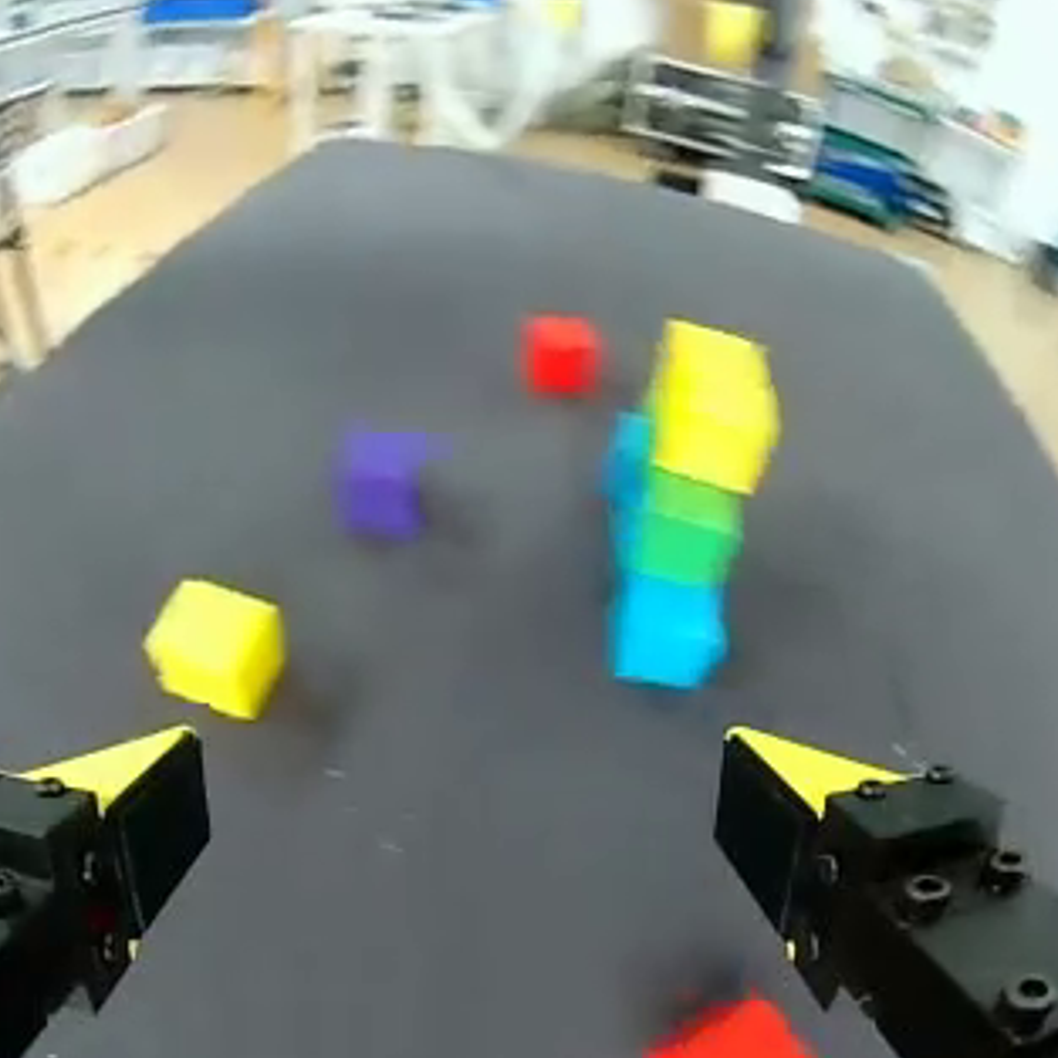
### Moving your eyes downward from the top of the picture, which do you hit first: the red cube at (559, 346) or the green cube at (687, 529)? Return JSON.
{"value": "the red cube"}

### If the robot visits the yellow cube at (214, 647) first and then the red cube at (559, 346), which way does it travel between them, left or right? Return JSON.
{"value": "right"}

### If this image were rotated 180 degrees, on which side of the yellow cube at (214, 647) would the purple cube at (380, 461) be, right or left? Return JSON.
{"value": "left"}

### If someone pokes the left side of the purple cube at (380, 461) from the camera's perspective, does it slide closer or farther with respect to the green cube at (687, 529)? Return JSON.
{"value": "closer"}

